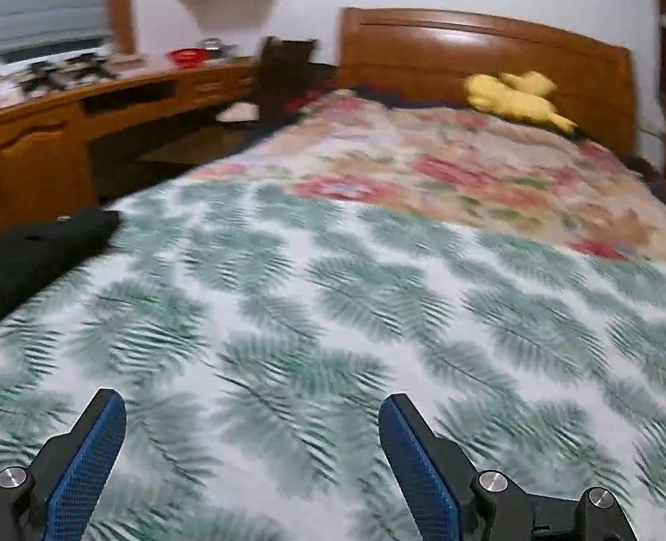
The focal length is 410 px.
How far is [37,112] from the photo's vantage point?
931 mm

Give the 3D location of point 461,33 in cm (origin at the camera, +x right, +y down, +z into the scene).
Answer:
(65.6, -109.7, 163.7)

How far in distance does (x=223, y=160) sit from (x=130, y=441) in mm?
925

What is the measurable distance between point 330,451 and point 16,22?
1.884 meters

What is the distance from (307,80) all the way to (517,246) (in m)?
1.333

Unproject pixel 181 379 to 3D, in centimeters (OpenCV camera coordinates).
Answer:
(-13.1, 9.7, 33.5)

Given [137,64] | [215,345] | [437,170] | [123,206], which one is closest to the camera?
[215,345]

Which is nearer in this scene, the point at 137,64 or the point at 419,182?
the point at 419,182

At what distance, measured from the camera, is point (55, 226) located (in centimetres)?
52.0

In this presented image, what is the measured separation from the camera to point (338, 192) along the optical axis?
0.826 m

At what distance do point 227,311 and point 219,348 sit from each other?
65 mm

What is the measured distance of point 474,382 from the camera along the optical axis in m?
0.374

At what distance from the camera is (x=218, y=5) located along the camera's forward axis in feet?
6.508

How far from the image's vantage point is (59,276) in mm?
444

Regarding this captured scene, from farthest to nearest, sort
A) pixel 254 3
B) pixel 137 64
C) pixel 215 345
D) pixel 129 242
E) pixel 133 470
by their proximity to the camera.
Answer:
1. pixel 254 3
2. pixel 137 64
3. pixel 129 242
4. pixel 215 345
5. pixel 133 470

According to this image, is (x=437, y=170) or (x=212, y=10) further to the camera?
(x=212, y=10)

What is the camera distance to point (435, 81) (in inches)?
67.81

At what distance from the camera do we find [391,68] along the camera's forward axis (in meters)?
1.783

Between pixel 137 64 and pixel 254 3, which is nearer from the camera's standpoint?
pixel 137 64

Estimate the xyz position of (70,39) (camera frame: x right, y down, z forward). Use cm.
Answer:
(-111.7, -108.2, 135.5)

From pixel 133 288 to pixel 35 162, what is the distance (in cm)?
88.4

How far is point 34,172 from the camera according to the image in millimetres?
965

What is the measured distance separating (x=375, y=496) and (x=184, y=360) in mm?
213
